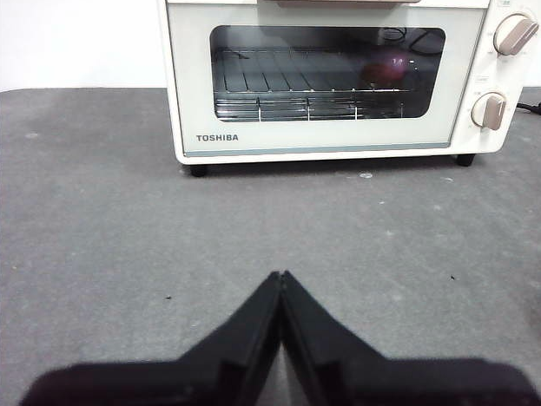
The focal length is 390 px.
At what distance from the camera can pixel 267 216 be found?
0.377 m

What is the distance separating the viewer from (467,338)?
0.261 metres

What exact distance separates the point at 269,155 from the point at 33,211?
23.1 centimetres

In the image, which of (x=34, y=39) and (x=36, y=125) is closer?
(x=36, y=125)

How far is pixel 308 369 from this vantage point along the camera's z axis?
0.078 meters

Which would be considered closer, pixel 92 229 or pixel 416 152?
pixel 92 229

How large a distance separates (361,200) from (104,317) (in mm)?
259

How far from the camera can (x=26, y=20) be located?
25.55 inches

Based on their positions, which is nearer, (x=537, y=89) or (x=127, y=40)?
(x=127, y=40)

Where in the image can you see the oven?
[330, 75]

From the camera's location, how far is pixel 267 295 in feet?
0.360

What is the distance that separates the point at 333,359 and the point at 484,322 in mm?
245

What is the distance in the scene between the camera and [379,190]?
0.423 meters

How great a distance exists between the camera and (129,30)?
0.674 m

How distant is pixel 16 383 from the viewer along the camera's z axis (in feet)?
0.756

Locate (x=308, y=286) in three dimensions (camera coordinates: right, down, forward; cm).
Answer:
(2.9, 6.4, 29.9)

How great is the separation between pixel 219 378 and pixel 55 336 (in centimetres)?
25.0

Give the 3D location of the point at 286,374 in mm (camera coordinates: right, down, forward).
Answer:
(10, 105, 241)
